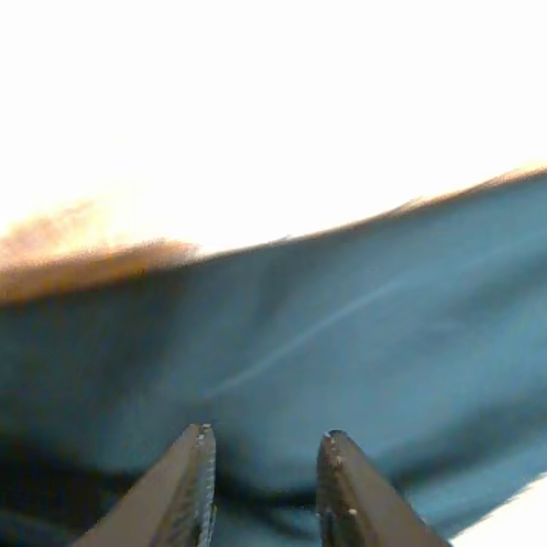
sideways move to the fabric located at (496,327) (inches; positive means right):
4
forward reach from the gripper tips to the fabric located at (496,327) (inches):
4
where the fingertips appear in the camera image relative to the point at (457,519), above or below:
above
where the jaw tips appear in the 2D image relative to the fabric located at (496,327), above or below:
below
